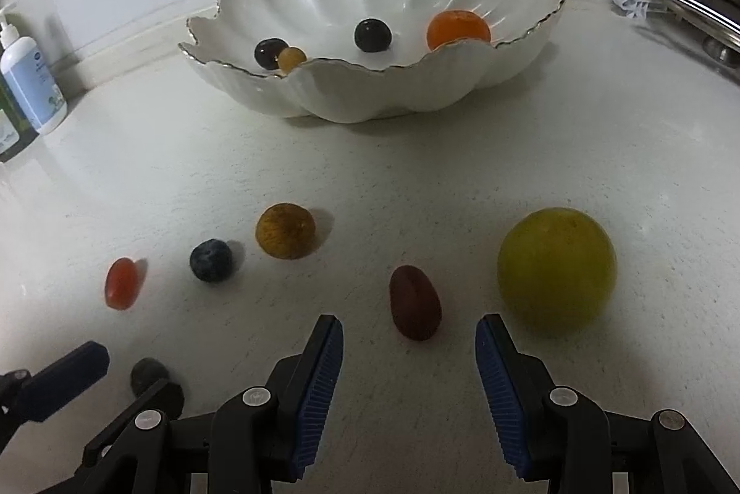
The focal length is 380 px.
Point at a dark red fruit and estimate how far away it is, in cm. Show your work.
Pixel: (416, 302)
Endpoints: (412, 266), (419, 341)
Apparent span = sqrt((419 - 412)^2 + (341 - 266)^2) = 75 px
Actual span ≈ 3.0 cm
Depth = focal length * actual span / apparent span = 380 * 3.0 / 75 = 15.2 cm
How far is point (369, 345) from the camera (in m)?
0.148
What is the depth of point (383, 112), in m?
0.204
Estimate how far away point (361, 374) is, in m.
0.140
